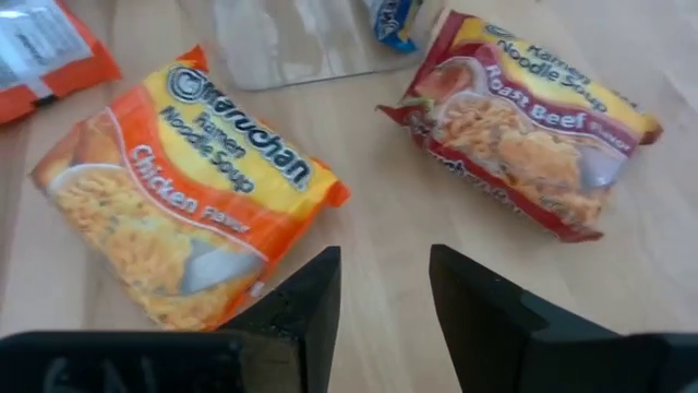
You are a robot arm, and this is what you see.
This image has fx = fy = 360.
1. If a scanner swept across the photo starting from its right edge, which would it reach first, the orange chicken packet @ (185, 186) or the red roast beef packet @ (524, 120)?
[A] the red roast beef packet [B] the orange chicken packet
A
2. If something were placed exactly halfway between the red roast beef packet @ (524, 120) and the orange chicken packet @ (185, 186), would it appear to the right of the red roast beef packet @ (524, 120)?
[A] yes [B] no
B
